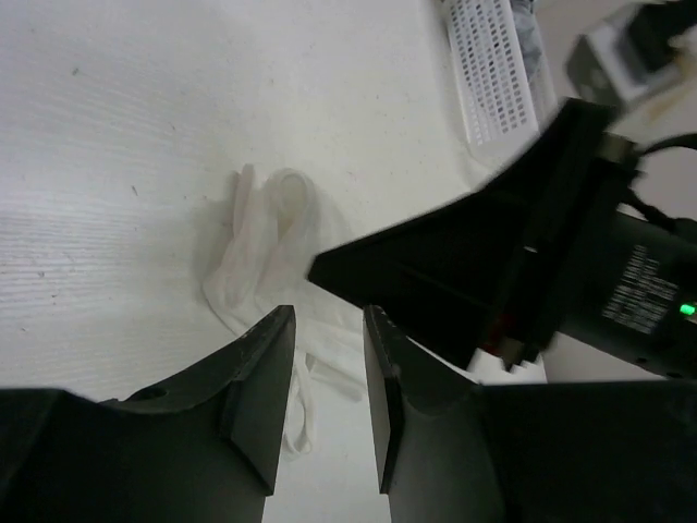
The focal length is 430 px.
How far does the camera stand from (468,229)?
164 mm

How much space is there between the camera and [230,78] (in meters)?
0.298

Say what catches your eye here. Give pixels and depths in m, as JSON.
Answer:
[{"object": "camisole", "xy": [267, 233], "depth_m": 0.292}]

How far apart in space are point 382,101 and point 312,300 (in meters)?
0.267

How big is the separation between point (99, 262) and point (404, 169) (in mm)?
344

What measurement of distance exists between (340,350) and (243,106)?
194 mm

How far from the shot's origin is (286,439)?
27.3 cm

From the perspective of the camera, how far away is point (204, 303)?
0.247 m

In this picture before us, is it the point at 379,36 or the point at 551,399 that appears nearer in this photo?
the point at 551,399

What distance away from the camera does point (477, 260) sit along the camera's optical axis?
0.164 meters

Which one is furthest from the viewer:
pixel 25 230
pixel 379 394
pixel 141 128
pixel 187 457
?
pixel 141 128

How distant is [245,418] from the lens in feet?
0.274

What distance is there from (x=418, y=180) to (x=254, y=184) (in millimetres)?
253

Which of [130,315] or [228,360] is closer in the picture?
[228,360]

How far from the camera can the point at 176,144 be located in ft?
0.833

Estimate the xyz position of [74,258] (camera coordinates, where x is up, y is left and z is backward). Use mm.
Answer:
(4, 125, -198)

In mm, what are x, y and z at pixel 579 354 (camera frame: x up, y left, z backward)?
(-153, -421, -741)

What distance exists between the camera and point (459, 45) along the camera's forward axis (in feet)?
2.170
